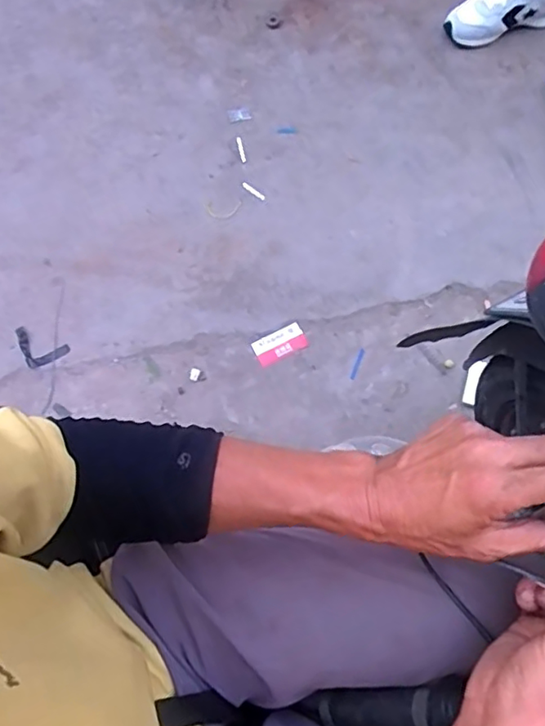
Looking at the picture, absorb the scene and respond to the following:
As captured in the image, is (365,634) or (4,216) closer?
(365,634)

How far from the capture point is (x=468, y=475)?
347 mm

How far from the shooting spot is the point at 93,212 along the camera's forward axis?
106.4cm

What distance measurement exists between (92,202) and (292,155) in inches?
15.17

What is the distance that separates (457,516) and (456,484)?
0.062ft

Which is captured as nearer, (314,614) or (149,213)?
(314,614)

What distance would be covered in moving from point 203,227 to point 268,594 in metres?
0.745

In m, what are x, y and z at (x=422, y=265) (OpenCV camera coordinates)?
(0.272, -0.177, 1.028)

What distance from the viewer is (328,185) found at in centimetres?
106.2

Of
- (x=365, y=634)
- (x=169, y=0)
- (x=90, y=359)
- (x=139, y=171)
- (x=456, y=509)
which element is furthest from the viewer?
(x=169, y=0)

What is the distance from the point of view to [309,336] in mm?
1000

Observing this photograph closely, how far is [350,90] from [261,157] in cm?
23.7

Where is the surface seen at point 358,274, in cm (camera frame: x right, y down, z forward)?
(15.4, -15.9, 102.4)

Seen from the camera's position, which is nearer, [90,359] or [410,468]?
[410,468]

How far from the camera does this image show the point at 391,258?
1037mm

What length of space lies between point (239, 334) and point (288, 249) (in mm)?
184

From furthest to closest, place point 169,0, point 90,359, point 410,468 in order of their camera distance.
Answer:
point 169,0, point 90,359, point 410,468

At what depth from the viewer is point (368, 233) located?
1.046 meters

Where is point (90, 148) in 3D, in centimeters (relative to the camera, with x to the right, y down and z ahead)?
(-35.0, -41.3, 109.5)

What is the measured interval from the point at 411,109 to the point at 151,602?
3.432 ft

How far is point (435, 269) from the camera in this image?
1.019 m

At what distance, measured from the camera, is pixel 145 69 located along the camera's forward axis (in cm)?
112.8

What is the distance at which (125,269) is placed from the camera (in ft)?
3.441
